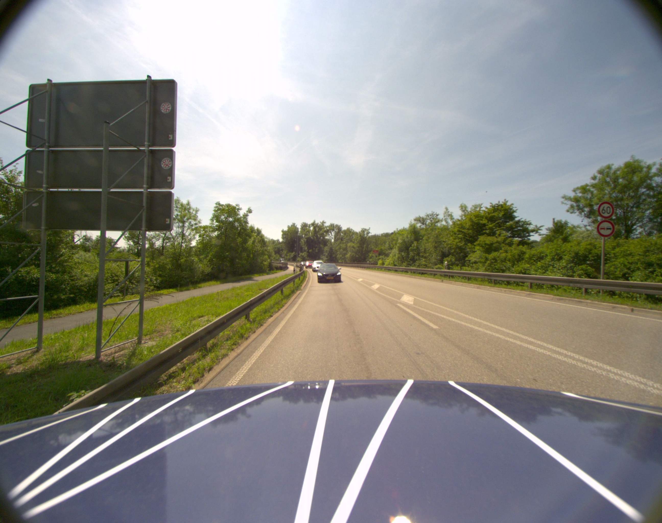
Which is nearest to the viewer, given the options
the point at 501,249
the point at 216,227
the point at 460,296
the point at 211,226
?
the point at 460,296

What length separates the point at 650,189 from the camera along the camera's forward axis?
78.6ft

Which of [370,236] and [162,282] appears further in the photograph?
[370,236]

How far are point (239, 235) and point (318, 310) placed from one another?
1654 centimetres

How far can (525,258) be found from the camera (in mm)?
13342

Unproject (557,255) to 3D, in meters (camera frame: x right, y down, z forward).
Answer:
(11.17, -0.44, 11.51)

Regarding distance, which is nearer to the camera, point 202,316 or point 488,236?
point 202,316

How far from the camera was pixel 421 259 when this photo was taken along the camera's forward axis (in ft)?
82.4

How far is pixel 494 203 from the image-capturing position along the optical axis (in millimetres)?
19542

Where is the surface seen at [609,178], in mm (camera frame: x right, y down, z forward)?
(31150, -9627, 26179)

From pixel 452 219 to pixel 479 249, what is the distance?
11.5m

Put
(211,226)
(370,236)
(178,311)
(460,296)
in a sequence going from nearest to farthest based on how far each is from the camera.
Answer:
(178,311) → (460,296) → (211,226) → (370,236)

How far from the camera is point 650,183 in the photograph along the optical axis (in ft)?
82.5

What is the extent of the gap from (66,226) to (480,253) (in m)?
19.8

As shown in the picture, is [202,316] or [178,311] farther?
[178,311]

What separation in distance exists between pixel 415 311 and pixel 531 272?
933 centimetres

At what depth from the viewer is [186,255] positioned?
16264 mm

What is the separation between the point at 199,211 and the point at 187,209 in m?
1.11

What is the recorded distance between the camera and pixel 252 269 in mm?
25561

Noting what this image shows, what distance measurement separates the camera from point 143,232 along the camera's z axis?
168 inches

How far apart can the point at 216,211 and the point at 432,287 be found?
18.2 m

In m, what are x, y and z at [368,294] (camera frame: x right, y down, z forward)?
(1.75, 1.49, 11.31)

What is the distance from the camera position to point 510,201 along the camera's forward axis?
1938 cm
